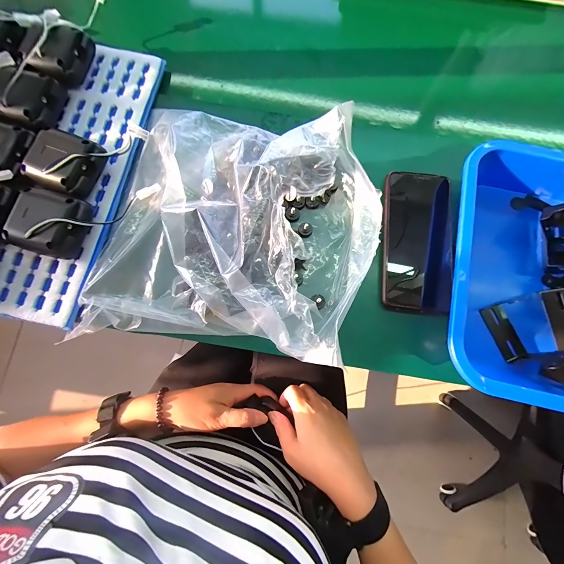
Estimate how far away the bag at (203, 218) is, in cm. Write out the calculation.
Edges: (106, 244), (378, 244)
Real size ≈ 26.7 cm
Apparent size = 378 − 106 = 272 px
Focal length ≈ 280 px
Depth = focal length × real size ÷ apparent size = 280 × 26.7 ÷ 272 = 27.5 cm
